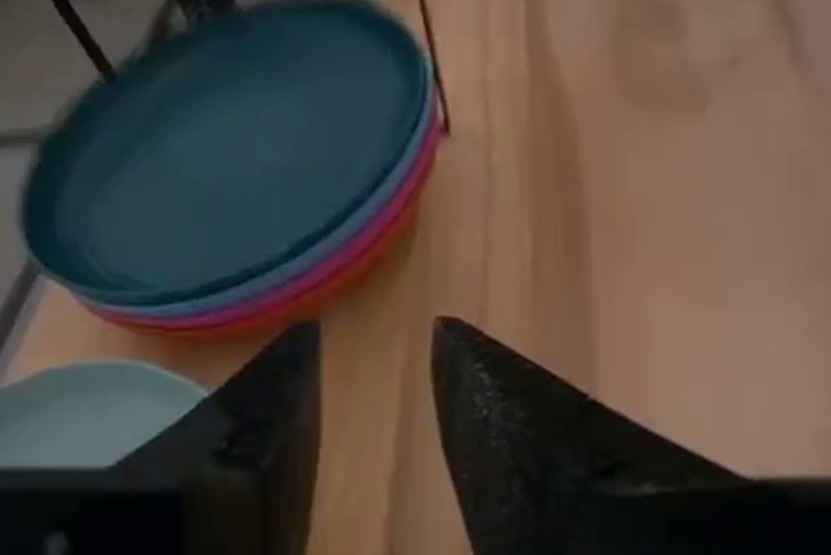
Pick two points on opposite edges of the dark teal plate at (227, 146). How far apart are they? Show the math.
True span ≈ 18.2 cm
Edge pixels: (29, 249), (421, 53)
Apparent span = √((421 - 29)² + (249 - 53)²) = 438 px
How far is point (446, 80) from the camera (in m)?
0.400
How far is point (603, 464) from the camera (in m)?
0.060
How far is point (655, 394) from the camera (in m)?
0.252
